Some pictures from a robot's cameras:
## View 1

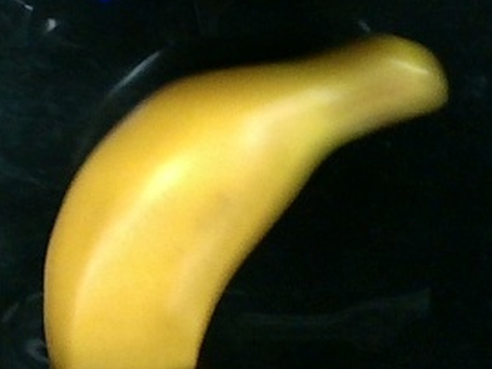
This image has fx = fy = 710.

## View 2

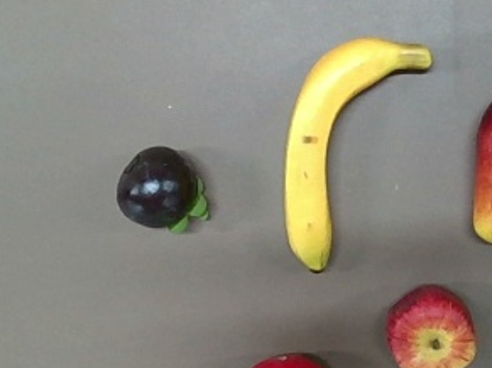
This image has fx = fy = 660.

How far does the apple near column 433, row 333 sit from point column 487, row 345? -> approx. 81 mm
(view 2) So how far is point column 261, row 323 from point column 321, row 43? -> approx. 234 mm
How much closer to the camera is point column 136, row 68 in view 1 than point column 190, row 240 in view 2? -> 384 mm
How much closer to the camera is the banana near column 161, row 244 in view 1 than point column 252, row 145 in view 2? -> 382 mm
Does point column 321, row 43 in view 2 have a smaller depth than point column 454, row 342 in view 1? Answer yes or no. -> no
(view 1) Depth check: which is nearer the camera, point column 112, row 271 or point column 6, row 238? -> point column 112, row 271
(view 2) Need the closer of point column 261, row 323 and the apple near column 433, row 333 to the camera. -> the apple near column 433, row 333
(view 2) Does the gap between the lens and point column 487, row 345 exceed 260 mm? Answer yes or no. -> yes
